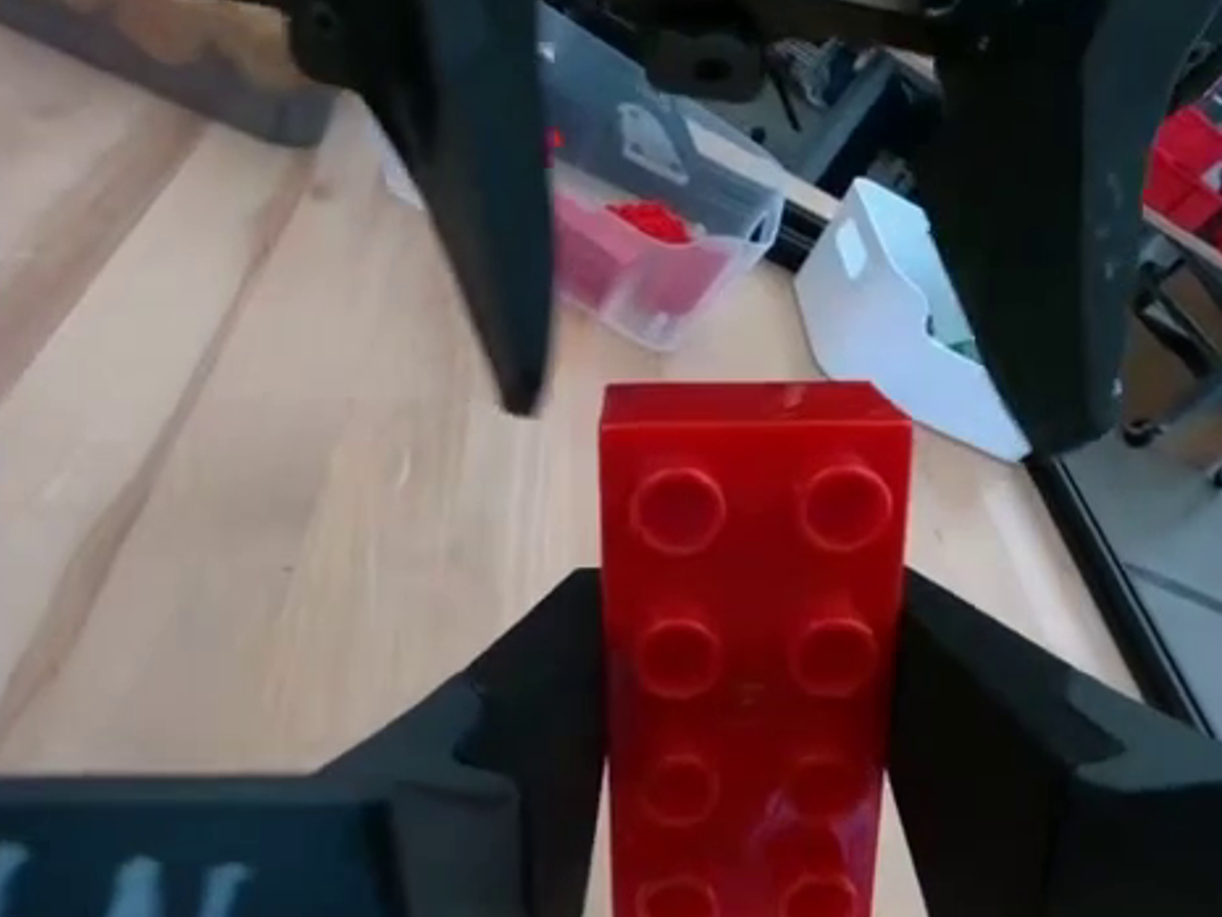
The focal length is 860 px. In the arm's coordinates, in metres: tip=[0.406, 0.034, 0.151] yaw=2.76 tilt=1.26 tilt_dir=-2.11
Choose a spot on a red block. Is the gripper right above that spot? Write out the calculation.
Red block: pixel (752, 469)
Where the gripper would land: (725, 603)
Error right in the picture ≈ -0.012 m (as if seen from straight overhead; perspective puts the point's pixel right of the landing spot)
Error up in the picture ≈ -0.007 m (as if seen from straight overhead; perspective puts the point's pixel above the landing spot)
Picture right, in the arm's axes = (cos(yaw), sin(yaw)) = (cos(2.76), sin(2.76)) = (-0.928, 0.372)
Picture up, in the arm's axes = (-sin(yaw), cos(yaw)) = (-0.372, -0.928)
Move = error right × picture right + error up × picture up = -0.012 × (-0.928, 0.372) + (-0.007) × (-0.372, -0.928) = (0.014, 0.002) m
Goal = tip + move = (0.406, 0.034) + (0.014, 0.002) = (0.420, 0.036) m
Length of the move = √(0.014² + 0.002²) = 0.014 m
Lined up (within 0.02 m)? 0.014 < 0.02, so yes
